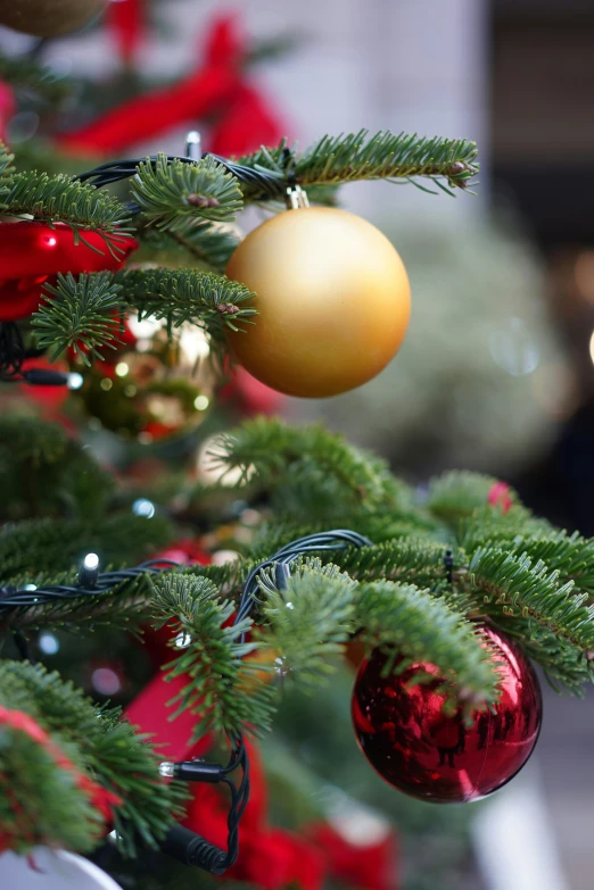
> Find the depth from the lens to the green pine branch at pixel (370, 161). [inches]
21.6
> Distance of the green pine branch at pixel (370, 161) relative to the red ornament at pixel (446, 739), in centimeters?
24.7
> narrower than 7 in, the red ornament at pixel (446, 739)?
yes
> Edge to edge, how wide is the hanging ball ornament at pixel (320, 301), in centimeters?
8.1
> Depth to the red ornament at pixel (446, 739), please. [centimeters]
53.3
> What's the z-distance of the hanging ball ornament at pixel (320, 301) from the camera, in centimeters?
54.4
